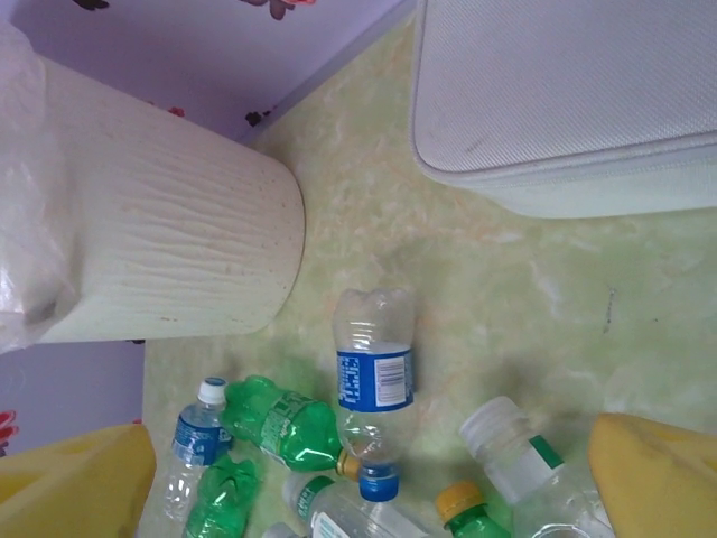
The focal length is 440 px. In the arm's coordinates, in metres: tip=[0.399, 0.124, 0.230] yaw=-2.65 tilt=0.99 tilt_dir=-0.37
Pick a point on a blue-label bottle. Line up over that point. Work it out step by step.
Blue-label bottle: at (373, 388)
Where the gripper would land: (644, 397)
Error right in the image ≈ -0.154 m
Error up in the image ≈ 0.007 m
Image right, in the arm's axes = (cos(yaw), sin(yaw)) = (cos(-2.65), sin(-2.65)) = (-0.882, -0.472)
Image up, in the arm's axes = (-sin(yaw), cos(yaw)) = (0.472, -0.882)
Move = error right × image right + error up × image up = -0.154 × (-0.882, -0.472) + 0.007 × (0.472, -0.882) = (0.139, 0.067) m
New position = tip + move = (0.399, 0.124) + (0.139, 0.067) = (0.538, 0.191) m
Length of the move = √(0.139² + 0.067²) = 0.154 m
Already lined up (within 0.02 m)? 0.154 ≥ 0.02, so no
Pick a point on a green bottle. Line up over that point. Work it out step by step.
Green bottle: at (286, 425)
Where the gripper would land: (644, 397)
Error right in the image ≈ -0.256 m
Error up in the image ≈ -0.022 m
Image right, in the arm's axes = (cos(yaw), sin(yaw)) = (cos(-2.65), sin(-2.65)) = (-0.882, -0.472)
Image up, in the arm's axes = (-sin(yaw), cos(yaw)) = (0.472, -0.882)
Move = error right × image right + error up × image up = -0.256 × (-0.882, -0.472) + (-0.022) × (0.472, -0.882) = (0.215, 0.140) m
New position = tip + move = (0.399, 0.124) + (0.215, 0.140) = (0.614, 0.264) m
Length of the move = √(0.215² + 0.140²) = 0.257 m
Already lined up (within 0.02 m)? 0.257 ≥ 0.02, so no
